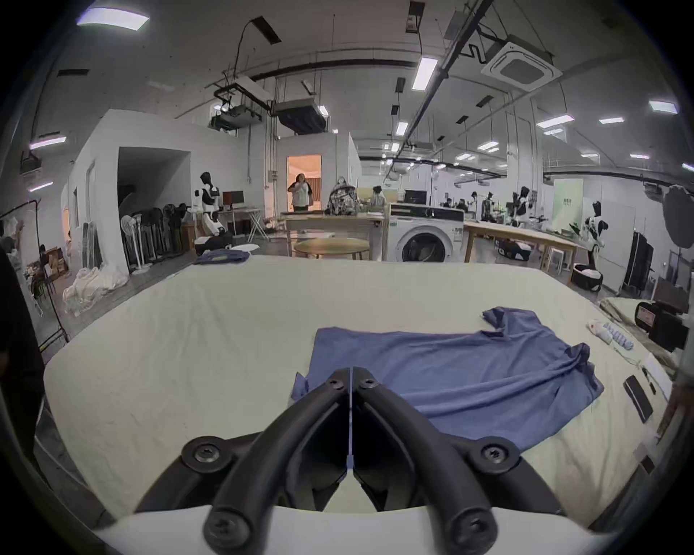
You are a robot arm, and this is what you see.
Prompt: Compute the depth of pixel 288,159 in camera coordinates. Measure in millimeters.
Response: about 5696 millimeters

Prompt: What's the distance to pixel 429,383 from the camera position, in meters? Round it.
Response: about 0.31 meters

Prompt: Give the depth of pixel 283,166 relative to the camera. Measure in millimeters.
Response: about 5708 millimeters

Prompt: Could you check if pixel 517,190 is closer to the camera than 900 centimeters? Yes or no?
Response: yes

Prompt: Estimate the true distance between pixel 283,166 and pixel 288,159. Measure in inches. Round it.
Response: about 11 inches

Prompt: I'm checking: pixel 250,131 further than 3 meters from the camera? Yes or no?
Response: yes

